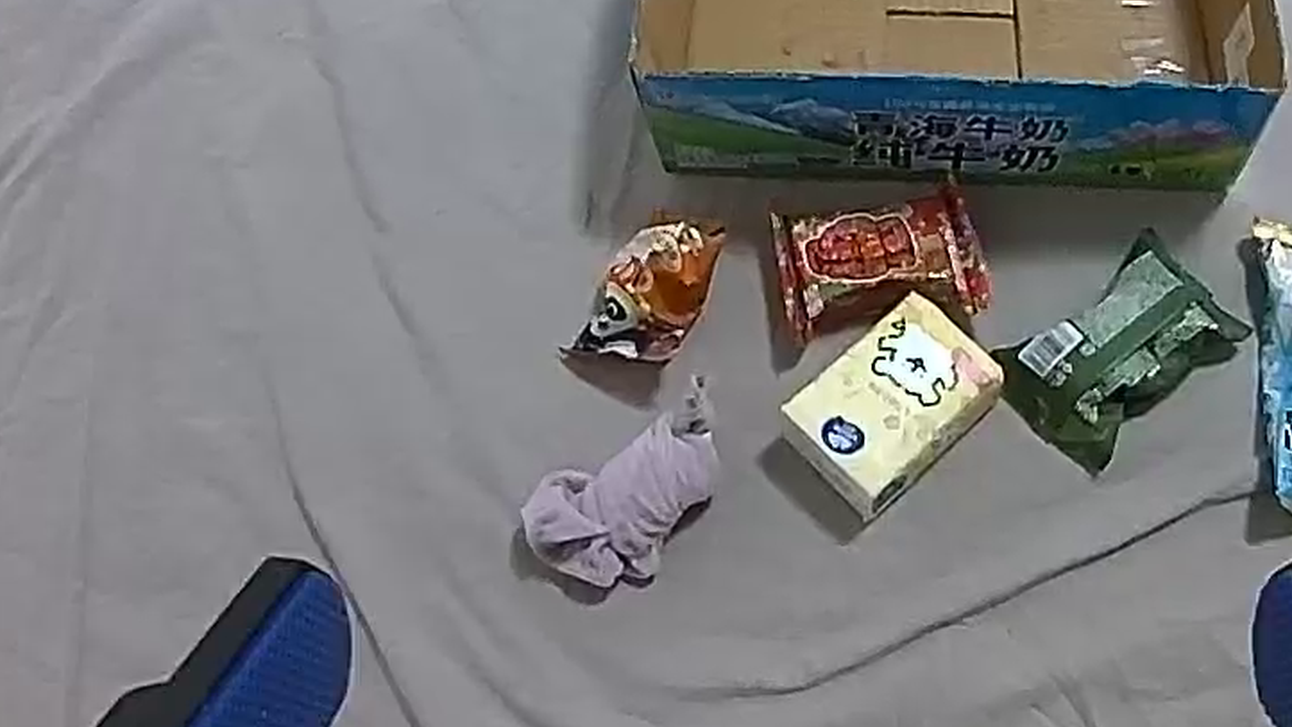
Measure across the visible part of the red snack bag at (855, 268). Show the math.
Actual span ≈ 10.8 cm
Endpoints: (777, 281), (984, 247)
Span in the image = √((984 − 777)² + (281 − 247)²) = 210 px
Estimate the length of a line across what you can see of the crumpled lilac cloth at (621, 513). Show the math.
Actual span ≈ 10.4 cm
Endpoints: (540, 571), (715, 448)
Span in the image = √((715 − 540)² + (571 − 448)²) = 214 px
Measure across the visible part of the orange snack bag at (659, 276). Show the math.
Actual span ≈ 7.9 cm
Endpoints: (619, 360), (687, 220)
Span in the image = √((687 − 619)² + (360 − 220)²) = 156 px
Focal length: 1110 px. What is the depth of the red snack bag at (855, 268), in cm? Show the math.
Depth = focal length × actual span ÷ span in the image = 1110 × 10.8 ÷ 210 = 57.1 cm
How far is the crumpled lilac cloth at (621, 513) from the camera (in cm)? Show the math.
Depth = focal length × actual span ÷ span in the image = 1110 × 10.4 ÷ 214 = 53.9 cm
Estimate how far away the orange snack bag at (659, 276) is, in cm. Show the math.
Depth = focal length × actual span ÷ span in the image = 1110 × 7.9 ÷ 156 = 56.2 cm
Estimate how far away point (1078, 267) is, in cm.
57.4
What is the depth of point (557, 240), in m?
0.594
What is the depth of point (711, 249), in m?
0.550
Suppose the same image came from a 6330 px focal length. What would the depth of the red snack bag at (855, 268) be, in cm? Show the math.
Depth = focal length × actual span ÷ span in the image = 6330 × 10.8 ÷ 210 = 325.5 cm
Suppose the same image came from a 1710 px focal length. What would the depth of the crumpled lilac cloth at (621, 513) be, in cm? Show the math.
Depth = focal length × actual span ÷ span in the image = 1710 × 10.4 ÷ 214 = 83.1 cm
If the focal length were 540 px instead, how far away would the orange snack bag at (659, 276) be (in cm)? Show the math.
Depth = focal length × actual span ÷ span in the image = 540 × 7.9 ÷ 156 = 27.3 cm
